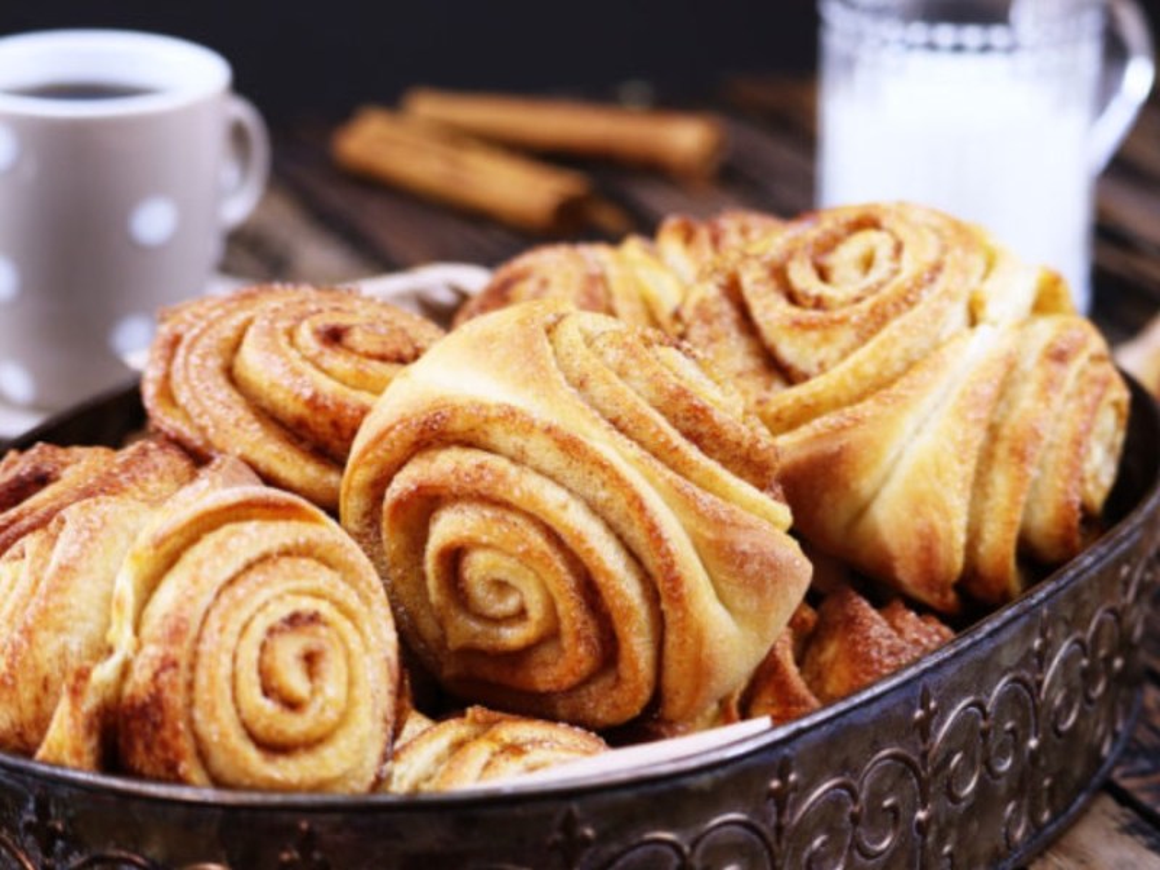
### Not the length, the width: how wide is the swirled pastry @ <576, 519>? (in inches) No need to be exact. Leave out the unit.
3

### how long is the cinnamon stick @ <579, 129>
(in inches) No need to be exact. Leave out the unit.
4

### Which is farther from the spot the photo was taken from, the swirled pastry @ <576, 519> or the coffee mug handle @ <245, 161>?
coffee mug handle

